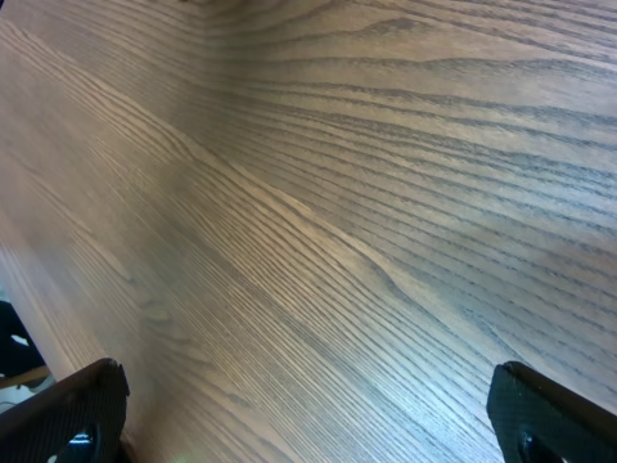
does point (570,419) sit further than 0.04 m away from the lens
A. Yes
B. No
A. Yes
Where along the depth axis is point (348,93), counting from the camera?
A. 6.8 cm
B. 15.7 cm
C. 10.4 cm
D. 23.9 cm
D. 23.9 cm
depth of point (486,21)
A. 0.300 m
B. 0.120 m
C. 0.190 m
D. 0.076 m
C. 0.190 m
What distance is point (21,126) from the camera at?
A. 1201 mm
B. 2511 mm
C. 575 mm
C. 575 mm
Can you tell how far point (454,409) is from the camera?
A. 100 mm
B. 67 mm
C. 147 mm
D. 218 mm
D. 218 mm
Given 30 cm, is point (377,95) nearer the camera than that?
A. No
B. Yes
B. Yes
